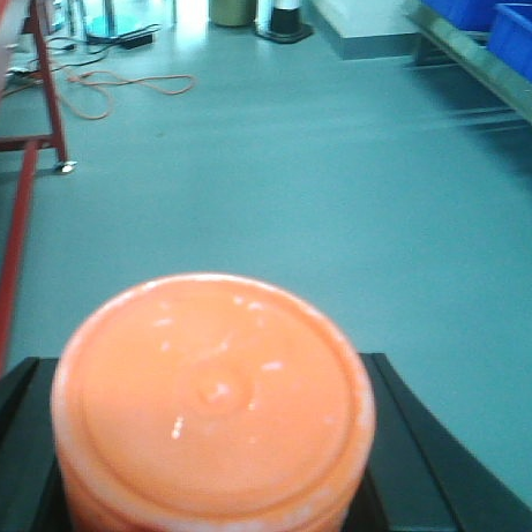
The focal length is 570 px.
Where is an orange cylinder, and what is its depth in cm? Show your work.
Location: (215, 405)
Endpoints: (51, 402), (374, 402)
Apparent span = 374 − 51 = 323 px
Actual span ≈ 5.0 cm
Distance = focal length × actual span ÷ apparent span = 570 × 5.0 ÷ 323 = 8.8 cm
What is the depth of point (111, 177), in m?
2.039
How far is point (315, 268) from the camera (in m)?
1.673
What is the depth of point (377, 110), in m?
2.400
